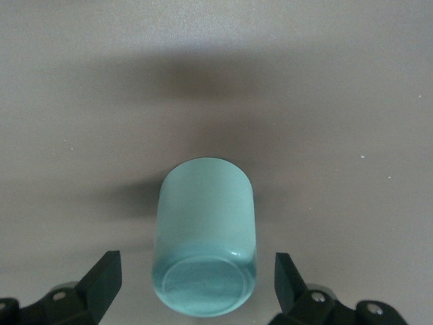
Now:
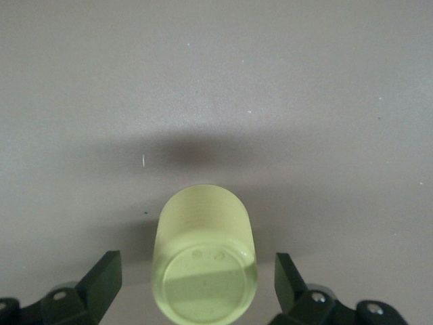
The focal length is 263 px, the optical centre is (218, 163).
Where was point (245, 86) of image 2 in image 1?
out of view
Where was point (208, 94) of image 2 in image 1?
out of view
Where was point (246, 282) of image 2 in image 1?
moved
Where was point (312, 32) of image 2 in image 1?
out of view
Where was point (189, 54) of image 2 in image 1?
out of view
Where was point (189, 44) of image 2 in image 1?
out of view
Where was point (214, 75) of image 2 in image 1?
out of view
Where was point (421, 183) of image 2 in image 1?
out of view
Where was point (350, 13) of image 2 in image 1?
out of view
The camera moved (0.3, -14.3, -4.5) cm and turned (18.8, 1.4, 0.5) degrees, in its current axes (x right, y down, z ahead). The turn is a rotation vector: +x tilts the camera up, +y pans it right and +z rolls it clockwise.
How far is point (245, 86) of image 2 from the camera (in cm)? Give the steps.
In image 1: out of view, so can't triangulate
Estimated depth: about 20.6 cm
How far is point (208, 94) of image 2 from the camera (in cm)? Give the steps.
In image 1: out of view, so can't triangulate
Estimated depth: about 20.5 cm
